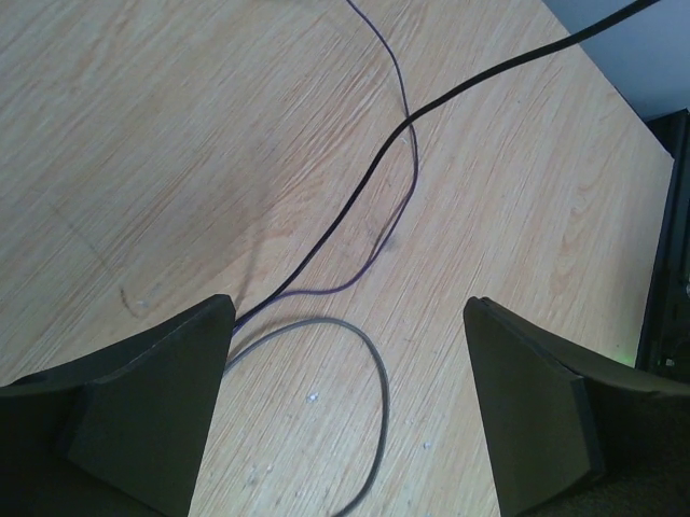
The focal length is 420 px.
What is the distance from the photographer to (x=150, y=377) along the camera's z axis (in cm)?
9.0

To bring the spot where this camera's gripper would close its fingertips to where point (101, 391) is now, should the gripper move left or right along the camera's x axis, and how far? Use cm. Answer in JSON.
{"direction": "left", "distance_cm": 3.6}

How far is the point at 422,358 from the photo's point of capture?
26.5 centimetres

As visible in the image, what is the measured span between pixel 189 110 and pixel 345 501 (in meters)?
0.224

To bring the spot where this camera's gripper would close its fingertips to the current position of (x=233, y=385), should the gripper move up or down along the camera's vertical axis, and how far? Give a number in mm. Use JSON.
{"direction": "down", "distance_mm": 44}

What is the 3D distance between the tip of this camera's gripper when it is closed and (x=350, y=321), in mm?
97

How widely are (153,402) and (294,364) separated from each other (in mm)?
137

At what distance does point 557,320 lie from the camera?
33.2 centimetres

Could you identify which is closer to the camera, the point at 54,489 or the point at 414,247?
the point at 54,489

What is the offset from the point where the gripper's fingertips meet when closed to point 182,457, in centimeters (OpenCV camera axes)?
(-3.5, 3.2, -4.4)

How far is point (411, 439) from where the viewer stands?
25.2 centimetres

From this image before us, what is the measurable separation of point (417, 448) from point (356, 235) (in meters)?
0.134

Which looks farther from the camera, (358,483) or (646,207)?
(646,207)

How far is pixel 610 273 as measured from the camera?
1.235ft

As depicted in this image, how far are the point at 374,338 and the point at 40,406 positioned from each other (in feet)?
0.666

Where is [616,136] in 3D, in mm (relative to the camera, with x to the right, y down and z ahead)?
(269, -123, 415)

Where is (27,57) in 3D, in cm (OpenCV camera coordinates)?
(-14.2, -9.0, 18.6)

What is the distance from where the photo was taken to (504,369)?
109 millimetres

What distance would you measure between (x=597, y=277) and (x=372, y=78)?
260 millimetres

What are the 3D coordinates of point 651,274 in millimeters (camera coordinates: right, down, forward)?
(301, 15, 410)

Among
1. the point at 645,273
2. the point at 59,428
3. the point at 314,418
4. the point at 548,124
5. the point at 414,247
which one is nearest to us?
the point at 59,428

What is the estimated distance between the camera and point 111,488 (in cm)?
7.7

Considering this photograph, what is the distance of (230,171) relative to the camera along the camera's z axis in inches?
8.81

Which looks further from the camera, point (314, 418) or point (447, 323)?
point (447, 323)

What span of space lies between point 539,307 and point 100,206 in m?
0.300

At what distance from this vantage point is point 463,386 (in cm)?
27.7

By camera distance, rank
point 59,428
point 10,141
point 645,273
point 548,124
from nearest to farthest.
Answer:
point 59,428 → point 10,141 → point 548,124 → point 645,273
